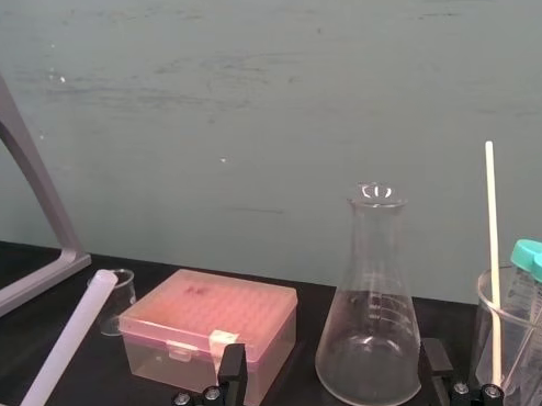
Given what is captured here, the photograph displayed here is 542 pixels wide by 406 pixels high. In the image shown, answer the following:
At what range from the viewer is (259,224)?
781 millimetres

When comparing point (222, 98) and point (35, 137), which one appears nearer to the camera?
point (222, 98)

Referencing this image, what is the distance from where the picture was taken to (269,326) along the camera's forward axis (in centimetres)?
31.9

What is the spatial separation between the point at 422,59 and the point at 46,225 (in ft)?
2.738

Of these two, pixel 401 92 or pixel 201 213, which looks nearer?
pixel 401 92

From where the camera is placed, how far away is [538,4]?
1.699 ft

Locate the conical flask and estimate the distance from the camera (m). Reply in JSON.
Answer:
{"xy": [369, 314], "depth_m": 0.295}

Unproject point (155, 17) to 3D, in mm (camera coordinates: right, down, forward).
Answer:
(-187, -303, 720)

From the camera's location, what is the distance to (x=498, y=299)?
272 millimetres

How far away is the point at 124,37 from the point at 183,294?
0.554m

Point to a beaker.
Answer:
(539,375)

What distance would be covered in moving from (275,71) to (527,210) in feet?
1.418

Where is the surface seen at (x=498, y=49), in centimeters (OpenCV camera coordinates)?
(30.4, -20.5, 55.1)

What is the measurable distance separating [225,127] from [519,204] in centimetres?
47.9

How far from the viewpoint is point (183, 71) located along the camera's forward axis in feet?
2.409

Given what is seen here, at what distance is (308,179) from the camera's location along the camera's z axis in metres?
0.716

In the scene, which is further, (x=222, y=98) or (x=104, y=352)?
(x=222, y=98)

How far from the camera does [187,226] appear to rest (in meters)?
0.841

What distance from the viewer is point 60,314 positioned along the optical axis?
1.465 ft
